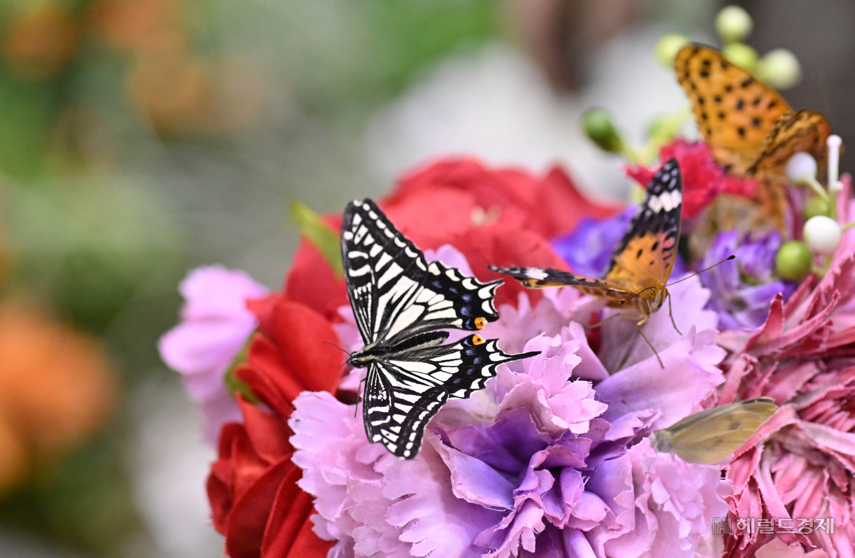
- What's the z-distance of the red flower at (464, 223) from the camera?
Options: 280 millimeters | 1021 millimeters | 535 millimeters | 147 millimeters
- 280 millimeters
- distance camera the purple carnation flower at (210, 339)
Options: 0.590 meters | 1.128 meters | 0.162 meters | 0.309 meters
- 0.309 meters
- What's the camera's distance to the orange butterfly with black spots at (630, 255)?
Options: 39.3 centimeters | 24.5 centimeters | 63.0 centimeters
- 24.5 centimeters
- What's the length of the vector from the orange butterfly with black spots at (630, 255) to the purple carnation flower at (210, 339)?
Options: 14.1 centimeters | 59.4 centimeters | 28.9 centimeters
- 14.1 centimeters
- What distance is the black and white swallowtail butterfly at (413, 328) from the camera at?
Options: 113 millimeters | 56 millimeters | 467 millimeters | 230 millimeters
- 230 millimeters
